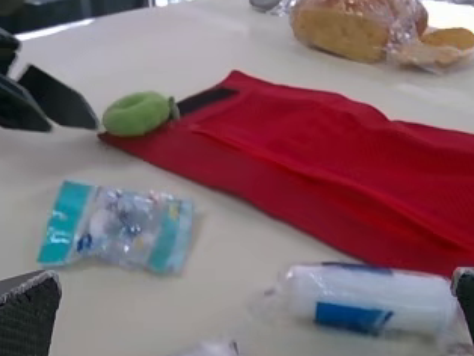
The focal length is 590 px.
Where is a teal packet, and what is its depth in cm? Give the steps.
Position in the image: (126, 228)
Opposite edges: (48, 222), (189, 240)
Size in pixels = √((189 − 48)² + (240 − 222)²) = 142 px
True size ≈ 9.0 cm
Distance from the camera = focal length × true size / size in pixels = 590 × 9.0 / 142 = 37.4 cm
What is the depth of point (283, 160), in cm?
43.9
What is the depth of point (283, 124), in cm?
49.1
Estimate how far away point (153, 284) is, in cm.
34.5
